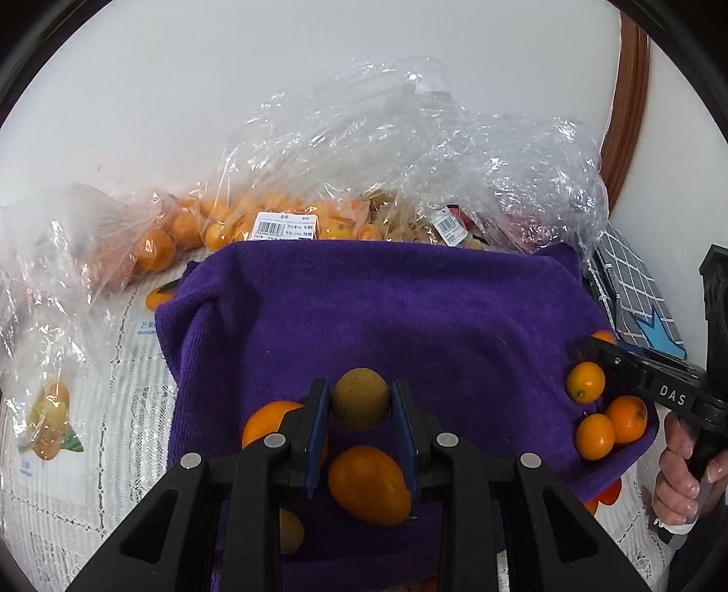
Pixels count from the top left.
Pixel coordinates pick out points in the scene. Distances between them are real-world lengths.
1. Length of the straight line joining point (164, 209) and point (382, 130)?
They're about 9.4 in apart.
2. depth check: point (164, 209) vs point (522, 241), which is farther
My answer is point (522, 241).
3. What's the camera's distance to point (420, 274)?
The depth is 8.8 in.
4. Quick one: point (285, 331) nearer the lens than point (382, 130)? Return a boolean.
true
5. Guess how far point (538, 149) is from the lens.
About 8.2 in from the camera.
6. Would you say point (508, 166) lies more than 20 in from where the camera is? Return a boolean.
false
